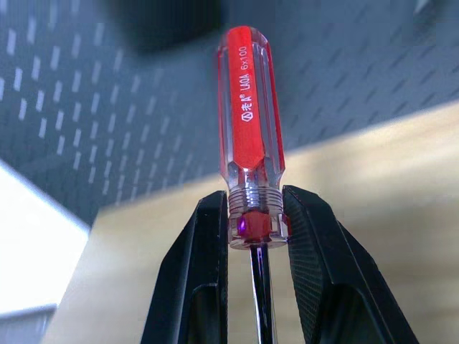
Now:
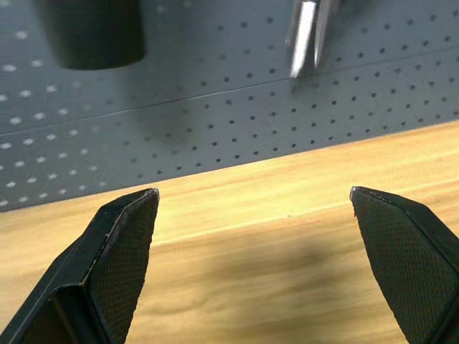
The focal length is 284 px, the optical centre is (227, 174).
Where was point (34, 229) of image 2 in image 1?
[146, 225]
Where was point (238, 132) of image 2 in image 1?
[349, 99]
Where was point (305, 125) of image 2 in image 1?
[449, 74]
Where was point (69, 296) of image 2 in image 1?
on the gripper
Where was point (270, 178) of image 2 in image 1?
[396, 153]
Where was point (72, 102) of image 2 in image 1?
[158, 98]
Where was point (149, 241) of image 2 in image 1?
on the gripper
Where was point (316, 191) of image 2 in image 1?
out of view
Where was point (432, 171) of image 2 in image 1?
out of view
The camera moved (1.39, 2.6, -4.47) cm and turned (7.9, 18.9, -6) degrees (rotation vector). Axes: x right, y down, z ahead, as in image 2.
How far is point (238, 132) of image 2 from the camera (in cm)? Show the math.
Same point in image 1: (349, 99)
Lens distortion: small
Corrected for the turn = (349, 99) rotated by (-7.9, -18.9, 6) degrees = (251, 151)
Shift in y = 151 - 132 = 19 px
Pixels from centre = 151 - 174 = -23 px
Depth = (focal length * move down - pixels from centre * move ahead) / shift = (284 * 2.6 - (-23) * (-4.47)) / 19 = (738.4 - 102.81) / 19 = 635.59 / 19 = 33.5 cm
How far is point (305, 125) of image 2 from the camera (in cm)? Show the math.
Same point in image 1: (449, 74)
Lens distortion: too large to triangulate
Depth by eye ~ 34.4 cm
